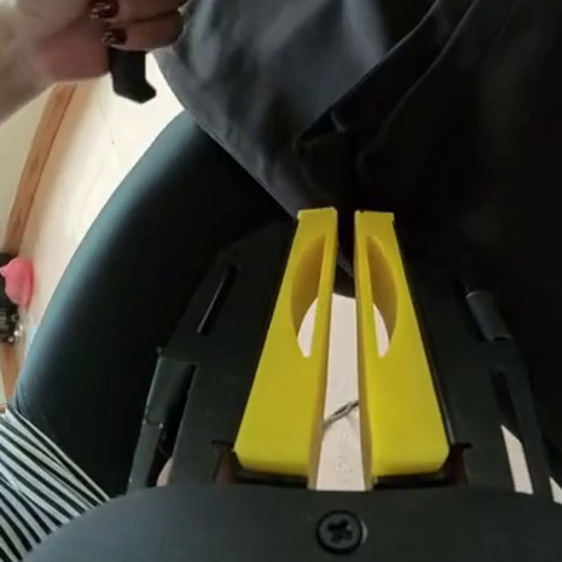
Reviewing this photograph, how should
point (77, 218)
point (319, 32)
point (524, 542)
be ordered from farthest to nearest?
point (77, 218), point (319, 32), point (524, 542)

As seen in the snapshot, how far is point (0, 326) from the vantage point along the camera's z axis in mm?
3519

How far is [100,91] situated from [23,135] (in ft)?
3.88

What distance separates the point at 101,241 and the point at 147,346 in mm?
107

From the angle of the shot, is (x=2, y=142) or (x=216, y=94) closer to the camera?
(x=216, y=94)

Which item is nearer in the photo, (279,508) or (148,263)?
(279,508)

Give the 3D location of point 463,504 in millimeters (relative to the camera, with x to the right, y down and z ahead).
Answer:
(24, 33, 49)

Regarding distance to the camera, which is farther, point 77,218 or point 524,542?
point 77,218

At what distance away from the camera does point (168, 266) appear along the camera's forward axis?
1.110ft

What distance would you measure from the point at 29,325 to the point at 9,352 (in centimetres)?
80.1

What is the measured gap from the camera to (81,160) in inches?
100.05

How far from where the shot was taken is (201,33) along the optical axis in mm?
357

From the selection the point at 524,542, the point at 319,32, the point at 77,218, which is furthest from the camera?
the point at 77,218

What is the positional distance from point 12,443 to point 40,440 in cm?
3.6

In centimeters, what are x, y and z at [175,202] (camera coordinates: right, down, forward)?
(-9.4, -6.6, 34.4)

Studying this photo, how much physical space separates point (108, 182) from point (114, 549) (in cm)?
236.3

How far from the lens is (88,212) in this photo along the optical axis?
2322 mm

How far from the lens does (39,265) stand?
122.23 inches

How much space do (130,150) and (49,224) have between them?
59.40 inches

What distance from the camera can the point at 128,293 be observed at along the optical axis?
0.34m

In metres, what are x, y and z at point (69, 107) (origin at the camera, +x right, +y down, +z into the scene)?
(-1.890, -1.413, 3.020)

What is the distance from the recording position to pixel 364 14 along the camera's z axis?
0.809 feet

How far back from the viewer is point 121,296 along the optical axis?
13.27 inches
